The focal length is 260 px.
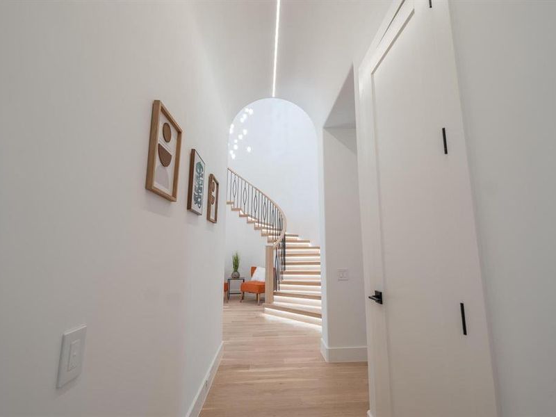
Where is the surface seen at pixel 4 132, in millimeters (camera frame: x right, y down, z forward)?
(-525, -147, 504)

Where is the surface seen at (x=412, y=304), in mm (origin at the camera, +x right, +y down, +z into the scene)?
(670, 474, 1256)

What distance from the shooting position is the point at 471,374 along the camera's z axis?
889 millimetres

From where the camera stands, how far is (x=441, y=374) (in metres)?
1.05

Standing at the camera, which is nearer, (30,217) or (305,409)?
(30,217)

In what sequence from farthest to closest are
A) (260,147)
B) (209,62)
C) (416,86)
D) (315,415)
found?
(260,147), (209,62), (315,415), (416,86)

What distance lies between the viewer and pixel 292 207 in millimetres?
7835

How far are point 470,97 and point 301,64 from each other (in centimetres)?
211

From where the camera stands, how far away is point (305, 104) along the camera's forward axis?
3412mm

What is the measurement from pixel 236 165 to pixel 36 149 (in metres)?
7.73

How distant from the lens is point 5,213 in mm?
509

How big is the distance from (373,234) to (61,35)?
168 cm

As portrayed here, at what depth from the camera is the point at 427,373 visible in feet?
3.73

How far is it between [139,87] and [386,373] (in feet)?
6.32

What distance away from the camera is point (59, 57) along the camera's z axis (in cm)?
64

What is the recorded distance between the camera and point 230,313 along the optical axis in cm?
497

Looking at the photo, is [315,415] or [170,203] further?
[315,415]

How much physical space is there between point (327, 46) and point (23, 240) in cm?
251

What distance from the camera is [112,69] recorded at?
33.7 inches

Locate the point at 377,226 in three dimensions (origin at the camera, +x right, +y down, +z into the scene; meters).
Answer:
(0.64, 0.12, 1.62)

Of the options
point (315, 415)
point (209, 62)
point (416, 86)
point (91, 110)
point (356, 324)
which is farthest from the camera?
point (356, 324)

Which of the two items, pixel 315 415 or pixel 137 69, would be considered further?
pixel 315 415

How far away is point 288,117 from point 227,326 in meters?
6.49
